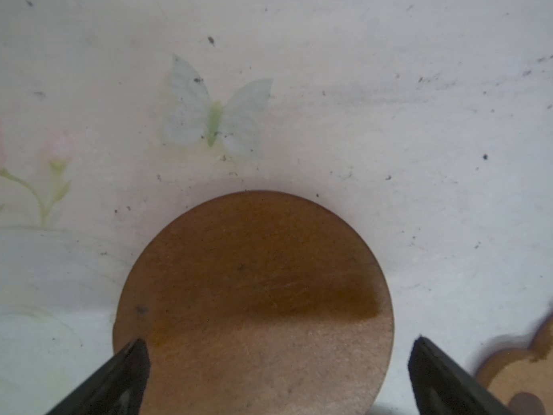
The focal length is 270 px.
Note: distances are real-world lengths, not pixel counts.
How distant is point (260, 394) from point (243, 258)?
2.08 inches

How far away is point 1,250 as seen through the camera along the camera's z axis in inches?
4.29

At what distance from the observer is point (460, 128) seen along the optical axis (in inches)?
4.56

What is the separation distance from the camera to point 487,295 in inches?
4.89

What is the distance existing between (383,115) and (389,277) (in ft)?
0.217

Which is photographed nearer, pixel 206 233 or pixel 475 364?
pixel 206 233

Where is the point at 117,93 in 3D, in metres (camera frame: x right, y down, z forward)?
(-0.062, -0.042, 0.106)

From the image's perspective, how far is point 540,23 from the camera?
0.114 m

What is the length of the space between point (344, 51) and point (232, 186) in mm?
69

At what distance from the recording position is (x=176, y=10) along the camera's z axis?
104 mm

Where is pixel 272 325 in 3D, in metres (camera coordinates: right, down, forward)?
(-0.001, 0.044, 0.108)

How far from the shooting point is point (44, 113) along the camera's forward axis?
0.105 meters

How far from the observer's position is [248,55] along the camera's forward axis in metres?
0.107

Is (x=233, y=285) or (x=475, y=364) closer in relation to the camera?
(x=233, y=285)

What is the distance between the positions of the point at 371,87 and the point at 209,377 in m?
0.128

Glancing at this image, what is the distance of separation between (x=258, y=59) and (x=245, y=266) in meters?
0.077

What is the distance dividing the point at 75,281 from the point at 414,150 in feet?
0.495

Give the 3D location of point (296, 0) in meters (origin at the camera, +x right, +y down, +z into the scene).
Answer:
(0.008, -0.078, 0.107)

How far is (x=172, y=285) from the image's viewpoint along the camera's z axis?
10.4 centimetres

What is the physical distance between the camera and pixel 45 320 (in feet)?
0.370
